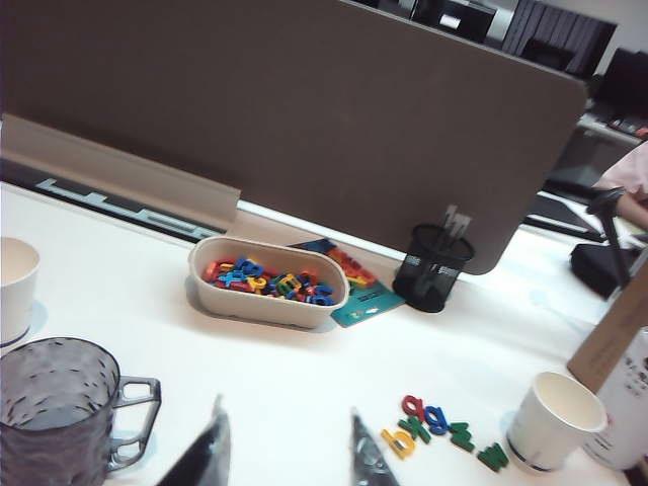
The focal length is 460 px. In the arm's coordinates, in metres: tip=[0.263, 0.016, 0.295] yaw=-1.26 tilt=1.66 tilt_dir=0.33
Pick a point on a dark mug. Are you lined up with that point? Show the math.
Dark mug: pixel (62, 384)
Spot straight below the gripper: below the picture
Error right in the picture ≈ -0.135 m
Error up in the picture ≈ 0.182 m
Picture right, in the arm's axes = (cos(yaw), sin(yaw)) = (cos(-1.26), sin(-1.26)) = (0.306, -0.952)
Picture up, in the arm's axes = (-sin(yaw), cos(yaw)) = (0.952, 0.306)
Move = error right × picture right + error up × picture up = -0.135 × (0.306, -0.952) + 0.182 × (0.952, 0.306) = (0.132, 0.184) m
New position = tip + move = (0.263, 0.016) + (0.132, 0.184) = (0.395, 0.200) m
Length of the move = √(0.132² + 0.184²) = 0.226 m
Lined up (within 0.02 m)? 0.226 ≥ 0.02, so no
